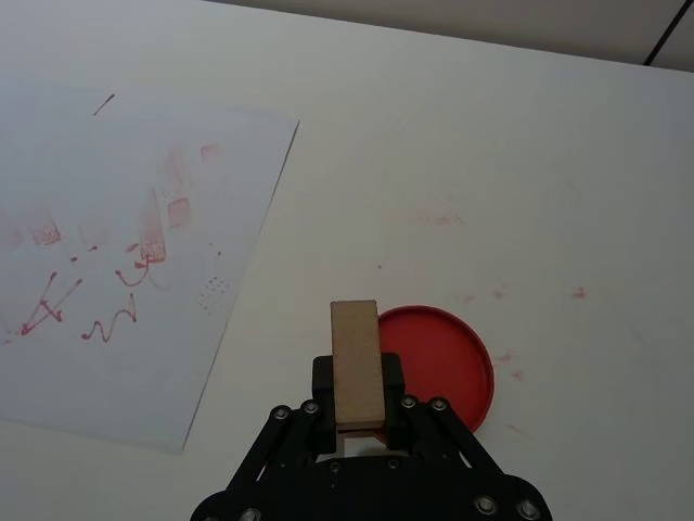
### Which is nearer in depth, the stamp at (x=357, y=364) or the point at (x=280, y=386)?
the stamp at (x=357, y=364)

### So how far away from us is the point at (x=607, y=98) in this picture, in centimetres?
about 32.6 cm

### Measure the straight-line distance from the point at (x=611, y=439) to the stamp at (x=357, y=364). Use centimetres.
about 16.8 cm

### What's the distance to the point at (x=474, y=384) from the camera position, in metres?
about 0.219 m

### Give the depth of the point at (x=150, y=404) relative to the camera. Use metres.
about 0.228 m

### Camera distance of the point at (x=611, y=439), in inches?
about 9.1 in

